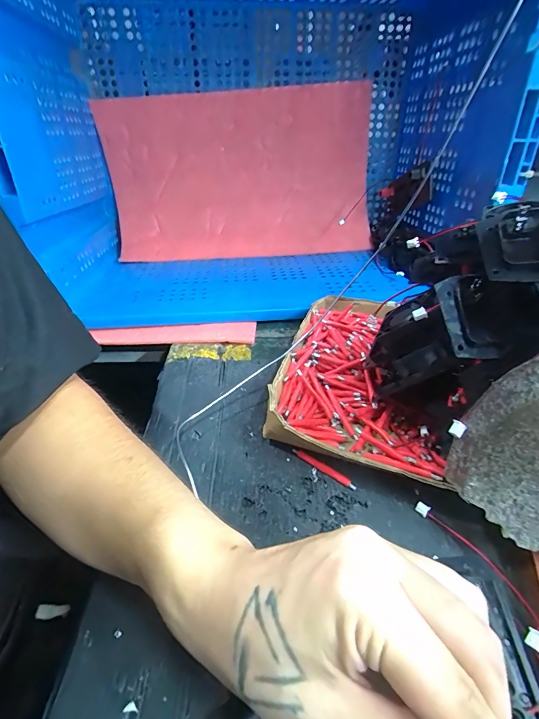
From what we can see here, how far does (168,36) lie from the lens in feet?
1.902

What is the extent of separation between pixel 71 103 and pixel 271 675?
675mm

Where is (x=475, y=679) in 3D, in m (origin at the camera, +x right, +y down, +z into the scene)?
(0.071, 0.110, 0.130)

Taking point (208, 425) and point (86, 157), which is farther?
point (86, 157)

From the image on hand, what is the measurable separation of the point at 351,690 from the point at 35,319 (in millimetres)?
268

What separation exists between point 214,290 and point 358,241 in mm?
313

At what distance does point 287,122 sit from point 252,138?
6.4 cm

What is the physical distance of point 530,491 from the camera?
0.216 metres

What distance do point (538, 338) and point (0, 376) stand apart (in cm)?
31.5

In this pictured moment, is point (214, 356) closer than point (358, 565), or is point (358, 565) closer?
point (358, 565)

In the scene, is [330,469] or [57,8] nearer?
[330,469]

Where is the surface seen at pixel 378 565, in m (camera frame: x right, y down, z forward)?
(0.042, 0.080, 0.146)

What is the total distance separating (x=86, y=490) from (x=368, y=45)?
79.2 centimetres

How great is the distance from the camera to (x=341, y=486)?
0.289 m

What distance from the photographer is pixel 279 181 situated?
2.220 ft

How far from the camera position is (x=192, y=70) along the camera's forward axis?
0.598 m

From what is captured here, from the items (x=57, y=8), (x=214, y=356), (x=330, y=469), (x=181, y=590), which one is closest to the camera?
(x=181, y=590)

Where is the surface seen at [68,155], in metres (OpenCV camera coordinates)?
(-0.274, -0.278, 0.515)

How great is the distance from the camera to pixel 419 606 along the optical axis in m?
0.140

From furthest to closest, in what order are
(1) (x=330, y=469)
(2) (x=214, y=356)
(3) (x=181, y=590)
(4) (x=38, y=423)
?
(2) (x=214, y=356) → (1) (x=330, y=469) → (4) (x=38, y=423) → (3) (x=181, y=590)

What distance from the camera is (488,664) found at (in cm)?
13.2

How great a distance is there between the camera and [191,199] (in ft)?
2.308

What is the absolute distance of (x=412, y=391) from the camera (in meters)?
0.315
